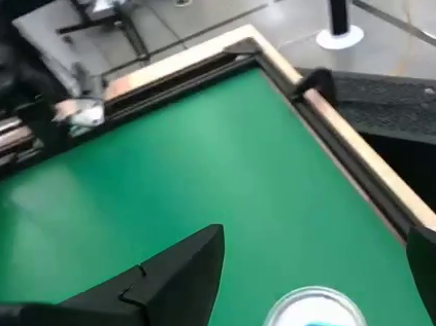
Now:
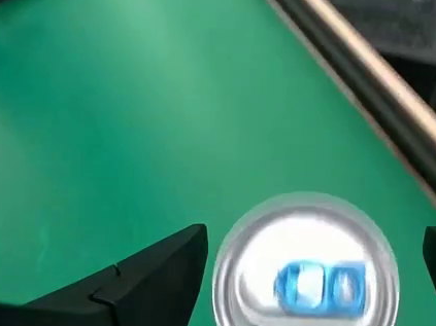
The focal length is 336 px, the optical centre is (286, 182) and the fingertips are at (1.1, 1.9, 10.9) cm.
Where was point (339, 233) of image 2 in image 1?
[336, 308]
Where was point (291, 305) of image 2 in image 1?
out of view
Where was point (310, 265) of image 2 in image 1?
out of view
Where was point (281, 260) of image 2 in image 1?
[303, 321]
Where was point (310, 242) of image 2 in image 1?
[320, 312]
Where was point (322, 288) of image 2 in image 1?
out of view
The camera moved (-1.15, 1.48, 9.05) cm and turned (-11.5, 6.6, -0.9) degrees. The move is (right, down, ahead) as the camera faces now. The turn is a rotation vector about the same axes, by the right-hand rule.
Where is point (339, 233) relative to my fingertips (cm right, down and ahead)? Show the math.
Match in image 1: (336, 308)
Lens distortion: small
Corrected for the turn = (336, 308) rotated by (11.5, -6.6, 0.9) degrees = (294, 235)
Parallax in x = 294 - 339 = -45 px
Pixels from centre = 294 - 286 = 8 px
Depth = (focal length * move right - pixels from centre * move ahead) / parallax = (336 * (-1.15) - 8 * 9.05) / (-45) = (-386.4 - 72.4) / (-45) = -458.8 / (-45) = 10.2 cm
Right of the camera = (x - centre x) * depth / focal length = (339 - 286) * 10.2 / 336 = 1.6 cm
Down from the camera = (y - centre y) * depth / focal length = (233 - 182) * 10.2 / 336 = 1.5 cm
From the fingertips = (right, down, depth) - fingertips = (1.6, 1.5, 10.2) - (1.1, 1.9, 10.9) = (0.5, -0.4, -0.7) cm
If I closed now, would that point be between the fingertips? yes
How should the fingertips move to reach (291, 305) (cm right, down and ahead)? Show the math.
Match in image 1: out of view, so can't triangulate
Estimated depth: about 9.1 cm
Right of the camera = (x - centre x) * depth / focal length = (291 - 286) * 9.1 / 336 = 0.1 cm
Down from the camera = (y - centre y) * depth / focal length = (305 - 182) * 9.1 / 336 = 3.3 cm
From the fingertips = (right, down, depth) - fingertips = (0.1, 3.3, 9.1) - (1.1, 1.9, 10.9) = (-1.0, 1.4, -1.8) cm
If I closed now, would that point be between the fingertips? yes
